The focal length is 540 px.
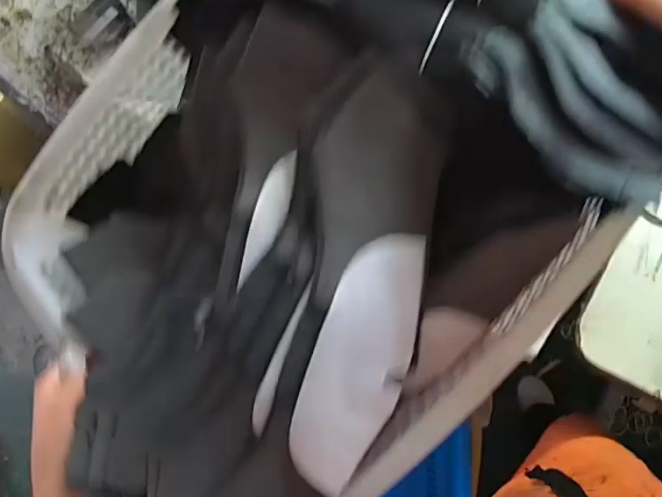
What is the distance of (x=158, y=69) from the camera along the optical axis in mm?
411

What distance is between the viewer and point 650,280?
2.081 feet

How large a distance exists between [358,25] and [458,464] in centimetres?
83.7

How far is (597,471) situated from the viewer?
1.731 feet

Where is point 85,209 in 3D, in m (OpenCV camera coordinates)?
(-0.219, -0.030, 0.442)

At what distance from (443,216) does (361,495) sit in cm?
19.3

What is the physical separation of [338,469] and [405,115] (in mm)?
224

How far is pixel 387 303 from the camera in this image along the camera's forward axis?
0.318m

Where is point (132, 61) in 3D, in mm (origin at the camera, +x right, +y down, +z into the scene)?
(-158, -140, 380)

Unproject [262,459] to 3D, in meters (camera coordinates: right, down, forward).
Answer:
(-0.045, 0.134, 0.322)

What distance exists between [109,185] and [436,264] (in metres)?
0.291

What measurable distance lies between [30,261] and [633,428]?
1.344 metres

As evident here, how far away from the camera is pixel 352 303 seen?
1.027 feet

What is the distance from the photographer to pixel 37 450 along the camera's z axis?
12.82 inches

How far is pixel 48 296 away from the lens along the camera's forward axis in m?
0.385

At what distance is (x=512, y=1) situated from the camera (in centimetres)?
30.0

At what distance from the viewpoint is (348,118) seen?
12.23 inches
